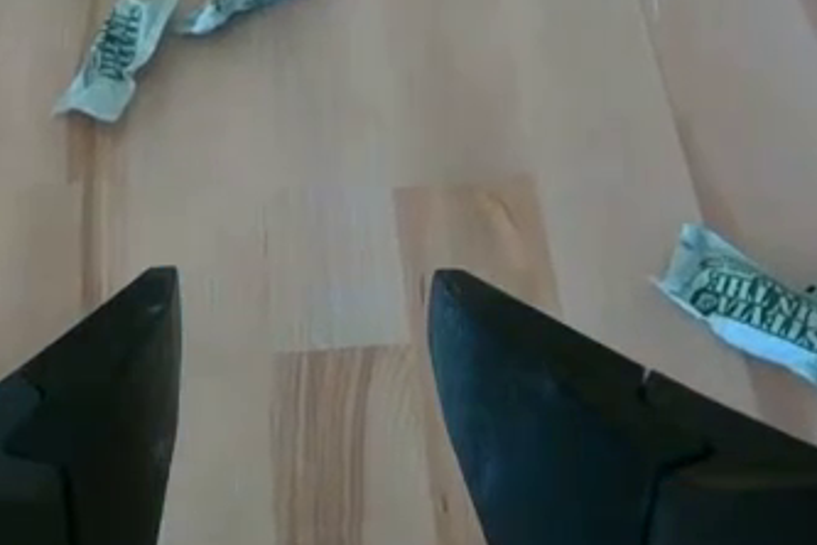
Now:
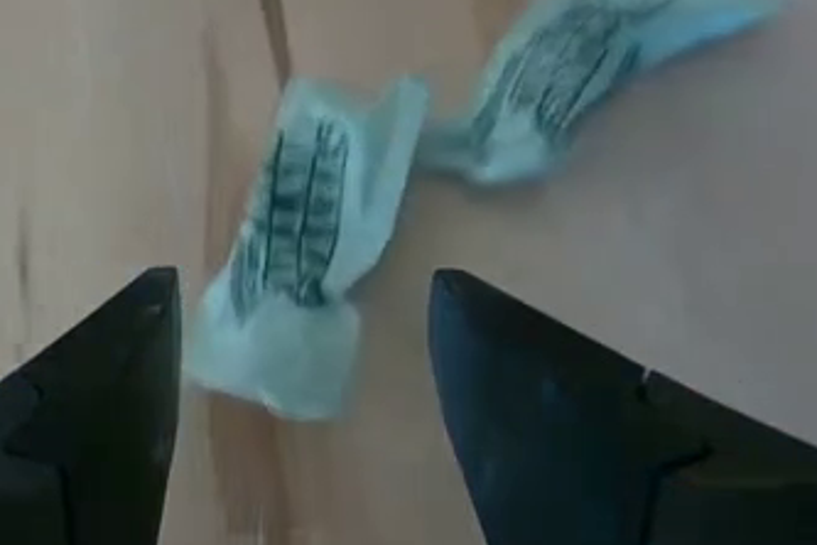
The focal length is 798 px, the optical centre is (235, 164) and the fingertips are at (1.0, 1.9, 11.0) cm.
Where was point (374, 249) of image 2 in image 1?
[146, 57]
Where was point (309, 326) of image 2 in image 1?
[113, 85]
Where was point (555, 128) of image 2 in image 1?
[220, 8]
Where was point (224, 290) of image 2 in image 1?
[81, 78]
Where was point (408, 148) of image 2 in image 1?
[166, 16]
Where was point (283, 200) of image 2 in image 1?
[111, 37]
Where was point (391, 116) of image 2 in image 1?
[161, 2]
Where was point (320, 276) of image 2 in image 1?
[123, 70]
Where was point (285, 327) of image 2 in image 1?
[104, 86]
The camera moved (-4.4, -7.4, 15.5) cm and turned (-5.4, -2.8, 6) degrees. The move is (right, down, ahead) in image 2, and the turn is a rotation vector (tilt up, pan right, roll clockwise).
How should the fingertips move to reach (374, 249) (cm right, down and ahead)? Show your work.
Match in image 1: (146, 57)
Lens distortion: small
Corrected for the turn = (146, 57) rotated by (5.4, 2.8, -6) degrees = (169, -12)
Parallax in y = -12 - 249 = -261 px
Pixels from centre = -12 - 164 = -176 px
Depth = (focal length * move down - pixels from centre * move ahead) / parallax = (798 * (-7.4) - (-176) * 15.5) / (-261) = (-5905.2 - (-2728)) / (-261) = -3177.2 / (-261) = 12.2 cm
Right of the camera = (x - centre x) * depth / focal length = (374 - 235) * 12.2 / 798 = 2.1 cm
Down from the camera = (y - centre y) * depth / focal length = (249 - 164) * 12.2 / 798 = 1.3 cm
From the fingertips = (right, down, depth) - fingertips = (2.1, 1.3, 12.2) - (1.0, 1.9, 11.0) = (1.1, -0.6, 1.2) cm
Would the fingertips close on that exact spot? maybe
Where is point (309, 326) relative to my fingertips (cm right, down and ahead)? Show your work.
Match in image 1: (113, 85)
Lens distortion: small
Corrected for the turn = (113, 85) rotated by (5.4, 2.8, -6) degrees = (140, 20)
Parallax in y = 20 - 326 = -306 px
Pixels from centre = 20 - 164 = -144 px
Depth = (focal length * move down - pixels from centre * move ahead) / parallax = (798 * (-7.4) - (-144) * 15.5) / (-306) = (-5905.2 - (-2232)) / (-306) = -3673.2 / (-306) = 12.0 cm
Right of the camera = (x - centre x) * depth / focal length = (309 - 235) * 12.0 / 798 = 1.1 cm
Down from the camera = (y - centre y) * depth / focal length = (326 - 164) * 12.0 / 798 = 2.4 cm
From the fingertips = (right, down, depth) - fingertips = (1.1, 2.4, 12.0) - (1.0, 1.9, 11.0) = (0.1, 0.5, 1.0) cm
Would the fingertips close on that exact spot? maybe
